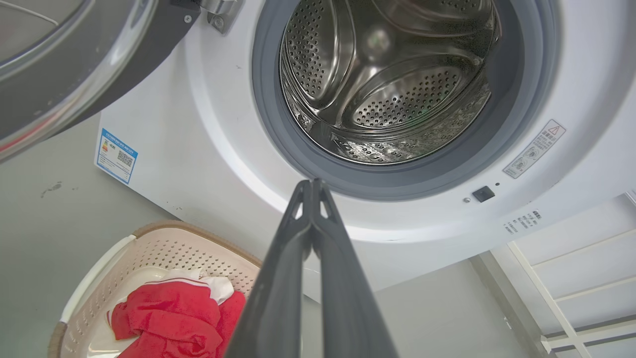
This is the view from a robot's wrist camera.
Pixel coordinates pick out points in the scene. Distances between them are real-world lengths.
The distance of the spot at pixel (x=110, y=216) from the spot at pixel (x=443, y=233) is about 59.9 cm.
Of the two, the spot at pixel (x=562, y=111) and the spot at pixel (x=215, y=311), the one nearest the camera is the spot at pixel (x=562, y=111).
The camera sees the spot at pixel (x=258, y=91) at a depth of 32.7 cm.
